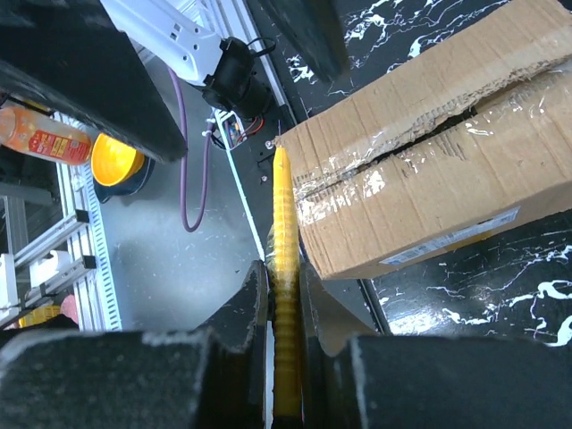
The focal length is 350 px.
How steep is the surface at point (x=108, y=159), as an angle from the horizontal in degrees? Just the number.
22
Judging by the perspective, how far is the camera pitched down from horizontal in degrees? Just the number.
61
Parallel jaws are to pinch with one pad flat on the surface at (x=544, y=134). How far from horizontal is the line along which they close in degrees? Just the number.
87
